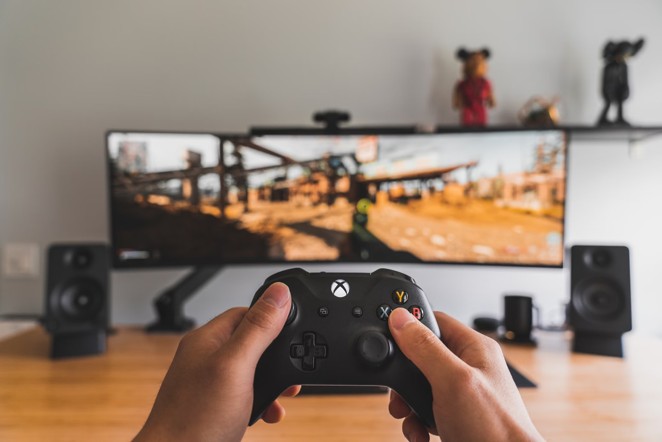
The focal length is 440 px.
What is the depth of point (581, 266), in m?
1.063
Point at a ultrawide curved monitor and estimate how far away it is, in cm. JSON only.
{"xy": [339, 199], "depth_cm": 110.9}
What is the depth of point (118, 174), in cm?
105.6
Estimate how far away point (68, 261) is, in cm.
105.6
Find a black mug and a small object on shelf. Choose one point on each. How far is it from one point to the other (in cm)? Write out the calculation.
Black mug: at (518, 317), depth: about 109.6 cm
Small object on shelf: at (616, 78), depth: about 122.5 cm
Difference in the image plane: about 71.2 cm
Depth difference = 122.5 - 109.6 = 12.9 cm
Total distance = sqrt(difference in the image plane^2 + depth difference^2) = sqrt(71.2^2 + 12.9^2) = 72.4 cm
